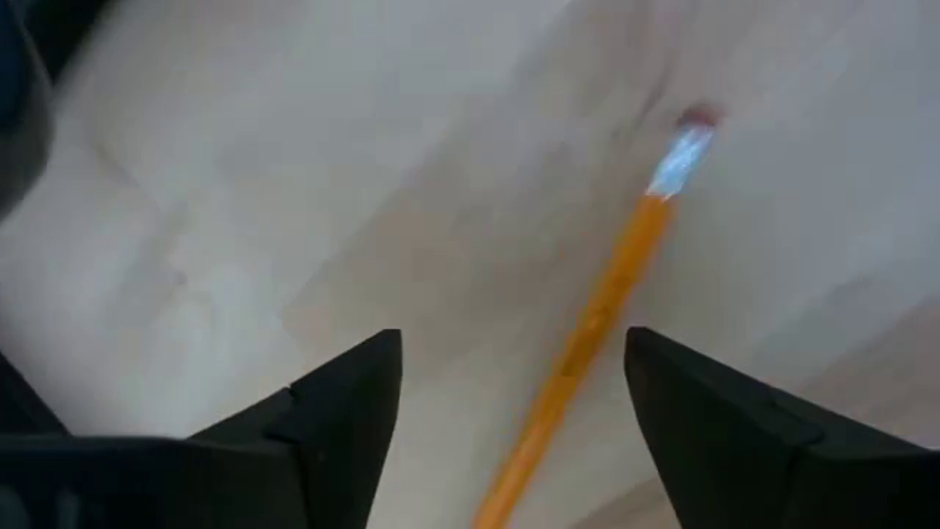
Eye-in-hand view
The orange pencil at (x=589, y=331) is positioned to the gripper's right.
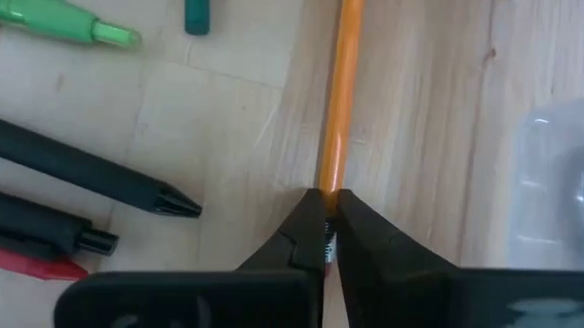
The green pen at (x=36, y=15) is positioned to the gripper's left.
